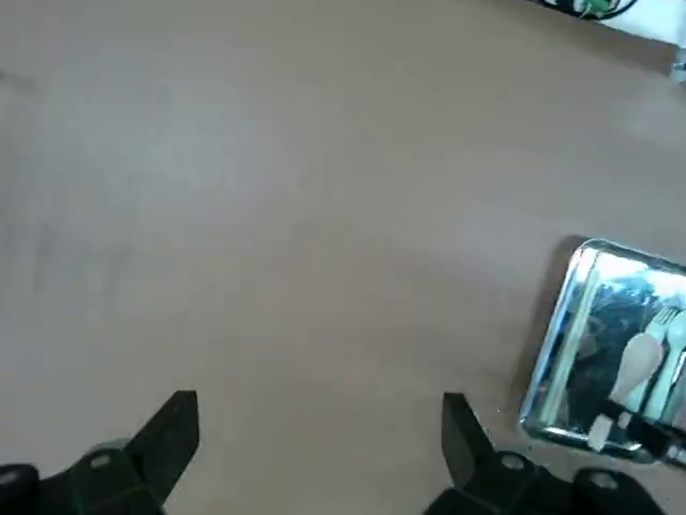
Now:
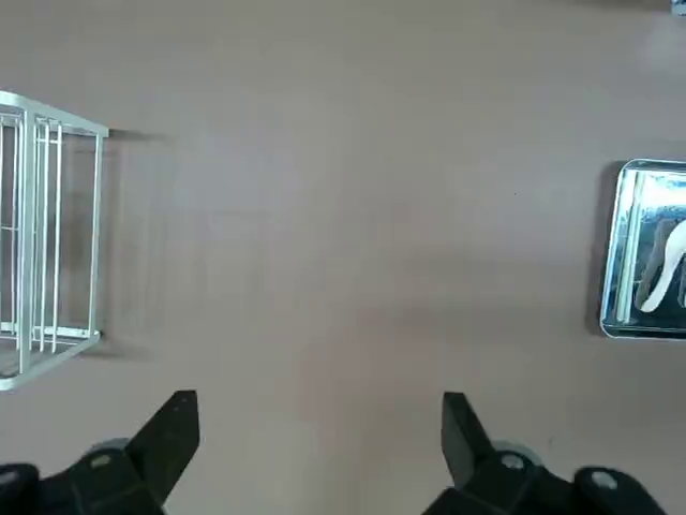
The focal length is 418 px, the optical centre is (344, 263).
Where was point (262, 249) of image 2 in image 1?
[129, 248]
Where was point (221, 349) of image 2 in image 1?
[54, 361]
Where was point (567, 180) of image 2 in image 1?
[516, 244]
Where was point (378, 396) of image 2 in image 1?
[241, 454]
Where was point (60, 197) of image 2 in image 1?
out of view
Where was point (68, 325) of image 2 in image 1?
out of view
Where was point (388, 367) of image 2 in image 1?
[259, 422]
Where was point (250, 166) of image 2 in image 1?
[133, 143]
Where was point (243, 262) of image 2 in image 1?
[102, 259]
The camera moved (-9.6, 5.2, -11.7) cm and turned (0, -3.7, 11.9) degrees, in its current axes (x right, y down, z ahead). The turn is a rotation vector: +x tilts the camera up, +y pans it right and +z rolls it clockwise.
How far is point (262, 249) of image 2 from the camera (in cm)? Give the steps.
Match in image 1: (129, 248)
Lens distortion: small
With the camera's turn undone = (129, 248) rotated by (0, 3.7, -11.9) degrees = (163, 289)
Shift in x = 163 − 262 = -99 px
Pixels from centre = 163 − 344 = -181 px
Depth = (focal length × move right − pixels from centre × move ahead) / shift = (418 × (-9.6) − (-181) × (-11.7)) / (-99) = (-4012.8 − 2117.7) / (-99) = -6130.5 / (-99) = 61.9 cm
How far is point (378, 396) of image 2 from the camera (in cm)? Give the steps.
Match in image 1: (241, 454)
Lens distortion: small
With the camera's turn undone = (241, 454) rotated by (0, 3.7, -11.9) degrees = (310, 466)
Shift in y = 466 − 396 = 70 px
Pixels from centre = 466 − 263 = 203 px
Depth = (focal length × move down − pixels from centre × move ahead) / shift = (418 × 5.2 − 203 × (-11.7)) / 70 = (2173.6 − (-2375.1)) / 70 = 4548.7 / 70 = 65.0 cm
